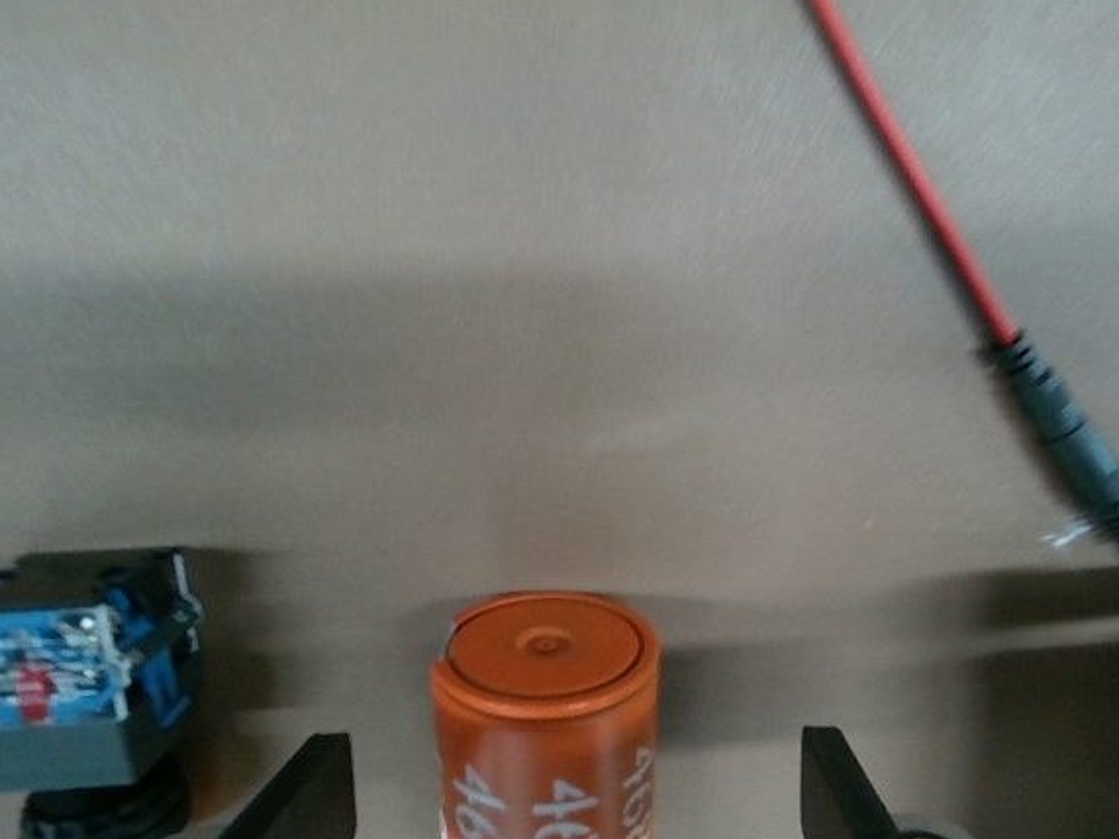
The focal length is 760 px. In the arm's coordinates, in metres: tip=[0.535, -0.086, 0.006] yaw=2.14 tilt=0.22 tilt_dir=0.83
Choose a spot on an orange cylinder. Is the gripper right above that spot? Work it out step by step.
Orange cylinder: at (543, 757)
Going straight down, the gripper lands at: (581, 746)
Error right in the picture ≈ -0.006 m
Error up in the picture ≈ 0.017 m
Picture right, in the arm's axes = (cos(yaw), sin(yaw)) = (cos(2.14), sin(2.14)) = (-0.539, 0.842)
Picture up, in the arm's axes = (-sin(yaw), cos(yaw)) = (-0.842, -0.539)
Move = error right × picture right + error up × picture up = -0.006 × (-0.539, 0.842) + 0.017 × (-0.842, -0.539) = (-0.011, -0.014) m
New position = tip + move = (0.535, -0.086) + (-0.011, -0.014) = (0.524, -0.100) m
Length of the move = √((-0.011)² + (-0.014)²) = 0.018 m
Lined up (within 0.02 m)? 0.018 < 0.02, so yes
